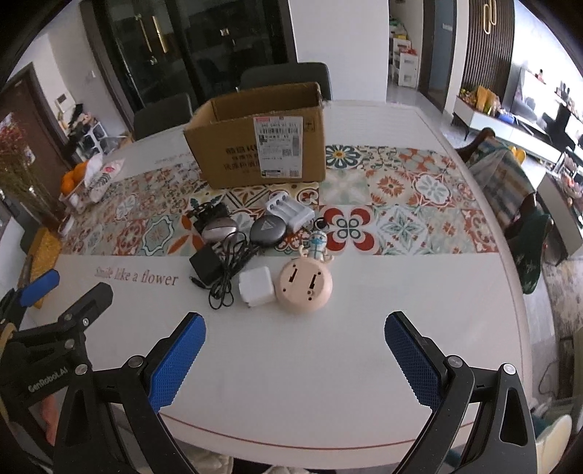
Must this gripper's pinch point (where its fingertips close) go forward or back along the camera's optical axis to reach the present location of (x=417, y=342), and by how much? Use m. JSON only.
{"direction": "back", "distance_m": 0.052}

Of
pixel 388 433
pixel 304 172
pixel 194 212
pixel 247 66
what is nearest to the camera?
pixel 388 433

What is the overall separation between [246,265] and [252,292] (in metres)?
0.07

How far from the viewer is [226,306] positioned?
298 mm

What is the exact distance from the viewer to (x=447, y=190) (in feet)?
1.21

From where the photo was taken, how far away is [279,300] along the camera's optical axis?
27.9 centimetres

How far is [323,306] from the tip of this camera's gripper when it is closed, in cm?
16.6

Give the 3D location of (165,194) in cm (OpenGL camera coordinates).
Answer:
(-31.2, 13.6, -46.4)

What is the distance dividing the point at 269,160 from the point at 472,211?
40.1cm

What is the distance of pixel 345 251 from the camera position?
0.33 metres

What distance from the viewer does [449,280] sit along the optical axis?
27.8 centimetres

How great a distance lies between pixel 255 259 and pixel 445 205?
1.168 feet

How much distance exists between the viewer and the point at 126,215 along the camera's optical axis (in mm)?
453

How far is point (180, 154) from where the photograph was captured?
0.56m

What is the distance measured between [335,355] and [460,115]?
2703 millimetres

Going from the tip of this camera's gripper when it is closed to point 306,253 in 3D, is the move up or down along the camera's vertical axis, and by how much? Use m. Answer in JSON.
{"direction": "up", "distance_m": 0.033}

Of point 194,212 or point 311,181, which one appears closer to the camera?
point 194,212

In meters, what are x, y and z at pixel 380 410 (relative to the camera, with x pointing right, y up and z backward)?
(0.103, -0.193, -0.207)

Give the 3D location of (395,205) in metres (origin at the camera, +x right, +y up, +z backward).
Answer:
(0.175, 0.079, -0.360)

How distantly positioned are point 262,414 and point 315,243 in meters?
0.24

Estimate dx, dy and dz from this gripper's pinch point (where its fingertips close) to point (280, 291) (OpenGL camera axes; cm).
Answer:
(-2.0, -1.3, -14.4)

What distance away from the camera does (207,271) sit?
305mm

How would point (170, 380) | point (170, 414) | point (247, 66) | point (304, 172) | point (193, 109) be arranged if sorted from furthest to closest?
1. point (193, 109)
2. point (247, 66)
3. point (304, 172)
4. point (170, 414)
5. point (170, 380)

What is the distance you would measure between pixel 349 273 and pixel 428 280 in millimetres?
121

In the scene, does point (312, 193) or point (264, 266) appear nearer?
point (264, 266)

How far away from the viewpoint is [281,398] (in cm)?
23.2

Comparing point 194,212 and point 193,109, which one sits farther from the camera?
point 193,109
